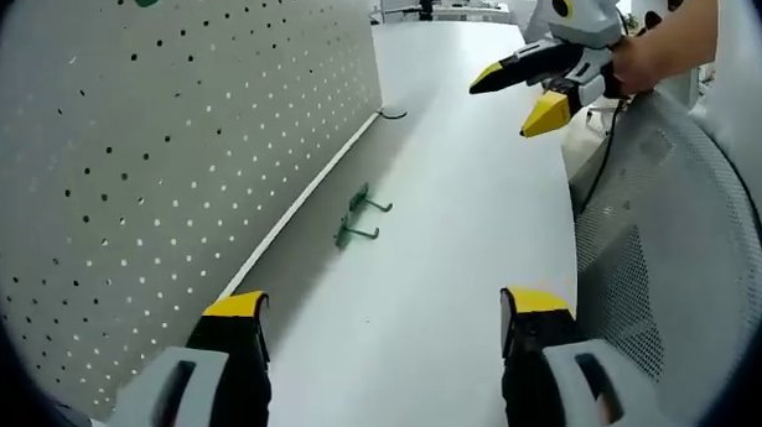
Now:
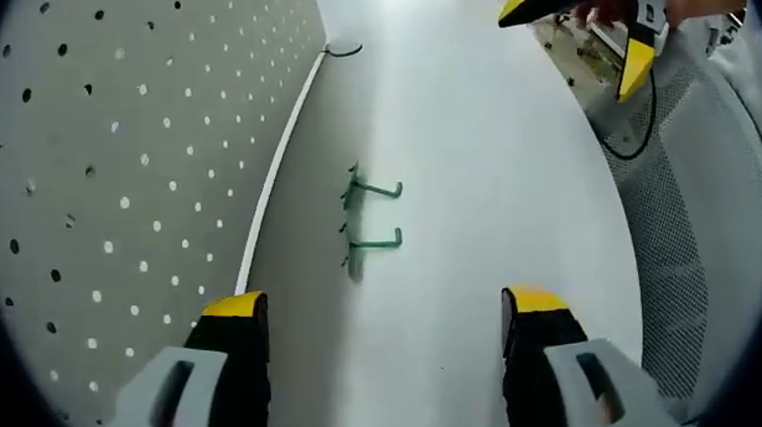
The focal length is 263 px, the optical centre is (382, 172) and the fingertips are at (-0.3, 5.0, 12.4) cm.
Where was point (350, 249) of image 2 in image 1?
[342, 230]
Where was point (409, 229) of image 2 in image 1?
[386, 230]
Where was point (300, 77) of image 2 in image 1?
[347, 128]
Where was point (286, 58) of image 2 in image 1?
[335, 107]
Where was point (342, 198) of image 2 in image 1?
[350, 202]
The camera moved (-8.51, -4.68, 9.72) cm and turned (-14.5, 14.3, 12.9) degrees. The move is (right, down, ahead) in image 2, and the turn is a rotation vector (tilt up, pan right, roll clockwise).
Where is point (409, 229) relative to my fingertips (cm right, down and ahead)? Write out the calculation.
Same point in image 1: (386, 230)
Lens distortion: small
Without the rotation = (386, 230) rotated by (14.5, -14.3, -12.9) degrees = (326, 168)
Disparity in x = 326 - 409 = -83 px
Pixels from centre = 326 - 382 = -56 px
Depth = (focal length · move right - pixels from centre · move ahead) / disparity = (263 · (-8.51) - (-56) · 9.72) / (-83) = (-2238.13 - (-544.32)) / (-83) = -1693.81 / (-83) = 20.4 cm
Right of the camera = (x - centre x) · depth / focal length = (409 - 382) · 20.4 / 263 = 2.1 cm
Down from the camera = (y - centre y) · depth / focal length = (229 - 172) · 20.4 / 263 = 4.4 cm
From the fingertips = (right, down, depth) - fingertips = (2.1, 4.4, 20.4) - (-0.3, 5.0, 12.4) = (2.4, -0.6, 8.0) cm
Between the fingers? no
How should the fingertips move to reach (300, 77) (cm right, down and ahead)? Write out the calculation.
Same point in image 1: (347, 128)
Lens distortion: too large to triangulate
Estimated depth ≈ 29.1 cm
Right of the camera ≈ -9.9 cm
Down from the camera ≈ -11.5 cm
From the fingertips = (right, down, depth) - fingertips = (-9.9, -11.5, 29.1) - (-0.3, 5.0, 12.4) = (-9.6, -16.5, 16.7) cm
Between the fingers? no
